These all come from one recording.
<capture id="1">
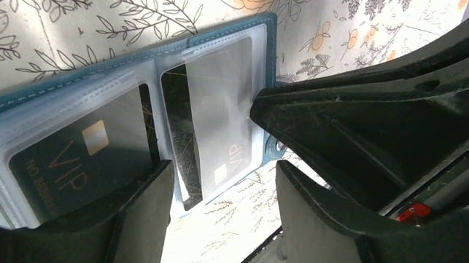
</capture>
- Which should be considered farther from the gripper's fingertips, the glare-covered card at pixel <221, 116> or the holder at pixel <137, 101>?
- the holder
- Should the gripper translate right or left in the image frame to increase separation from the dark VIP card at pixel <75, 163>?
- right
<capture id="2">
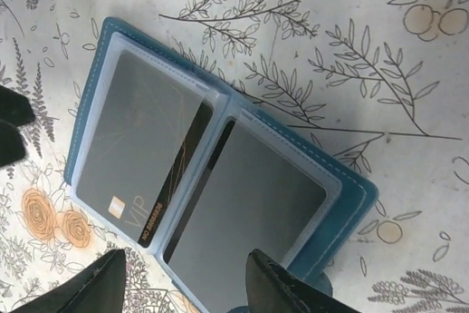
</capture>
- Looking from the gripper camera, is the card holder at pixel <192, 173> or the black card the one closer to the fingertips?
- the card holder
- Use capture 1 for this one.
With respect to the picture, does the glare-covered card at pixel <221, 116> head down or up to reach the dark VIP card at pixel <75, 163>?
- down
